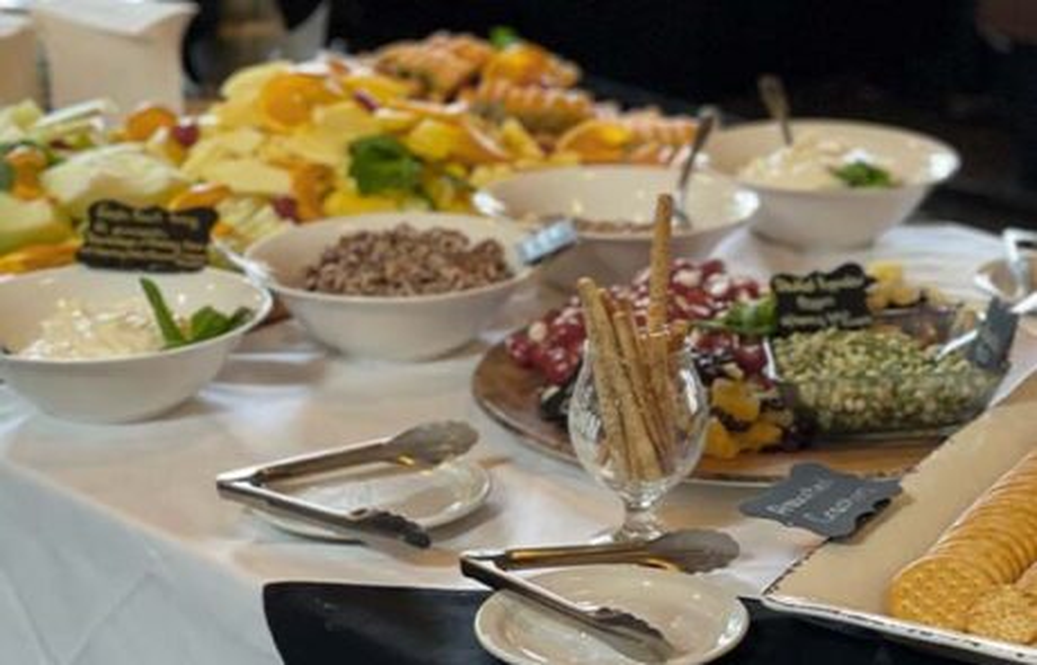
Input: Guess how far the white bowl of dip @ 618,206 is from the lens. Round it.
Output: 2.5m
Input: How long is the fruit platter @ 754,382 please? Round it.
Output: 0.4m
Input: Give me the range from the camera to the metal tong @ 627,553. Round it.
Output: 1.7m
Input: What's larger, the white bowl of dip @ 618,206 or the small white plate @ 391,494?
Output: The white bowl of dip
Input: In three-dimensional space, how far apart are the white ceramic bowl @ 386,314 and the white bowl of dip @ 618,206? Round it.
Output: 0.4m
